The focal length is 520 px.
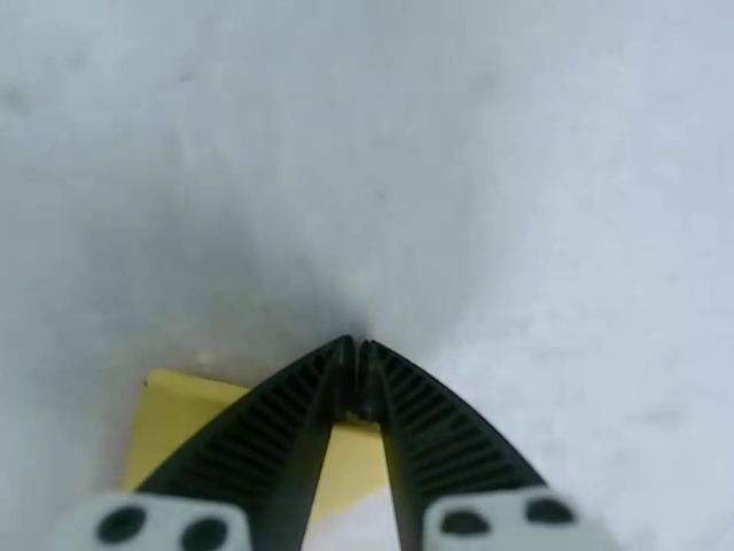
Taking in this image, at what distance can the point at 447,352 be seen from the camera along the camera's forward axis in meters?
0.142

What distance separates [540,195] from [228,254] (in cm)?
8.1

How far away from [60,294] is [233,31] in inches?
3.01

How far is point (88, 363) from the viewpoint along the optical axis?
0.135m

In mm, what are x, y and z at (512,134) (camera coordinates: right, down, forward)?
(37, -33, 129)

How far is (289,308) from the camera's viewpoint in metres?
0.136

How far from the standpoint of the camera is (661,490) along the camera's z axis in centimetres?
16.0

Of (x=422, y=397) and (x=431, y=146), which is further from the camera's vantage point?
(x=431, y=146)

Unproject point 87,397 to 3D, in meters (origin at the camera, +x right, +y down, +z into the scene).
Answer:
(-0.072, 0.034, 0.138)

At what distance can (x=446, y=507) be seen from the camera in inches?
2.97

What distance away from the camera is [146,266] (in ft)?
0.426

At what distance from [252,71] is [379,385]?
7.6 centimetres

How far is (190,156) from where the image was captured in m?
0.124

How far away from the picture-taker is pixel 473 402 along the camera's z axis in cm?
14.6

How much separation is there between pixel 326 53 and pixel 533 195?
0.203 feet

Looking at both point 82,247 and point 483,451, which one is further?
point 82,247

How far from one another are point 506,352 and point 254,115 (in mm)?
91

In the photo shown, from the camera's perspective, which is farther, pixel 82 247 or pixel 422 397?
pixel 82 247

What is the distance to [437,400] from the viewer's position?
4.03 inches

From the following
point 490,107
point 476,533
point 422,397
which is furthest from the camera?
point 490,107

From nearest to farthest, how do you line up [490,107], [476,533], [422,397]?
[476,533] < [422,397] < [490,107]

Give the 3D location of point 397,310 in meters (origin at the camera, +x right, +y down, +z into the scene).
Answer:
(0.010, 0.011, 0.138)

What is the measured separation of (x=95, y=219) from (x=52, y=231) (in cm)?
1.1
